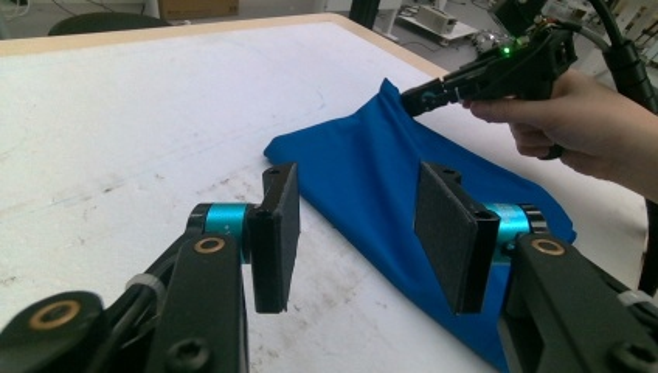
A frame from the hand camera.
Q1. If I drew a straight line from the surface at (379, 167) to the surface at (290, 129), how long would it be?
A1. Straight line: 9.1 cm.

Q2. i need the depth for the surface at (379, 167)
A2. Somewhere near 28.6 cm.

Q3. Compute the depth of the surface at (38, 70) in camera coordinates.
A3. It's roughly 30.2 cm from the lens.

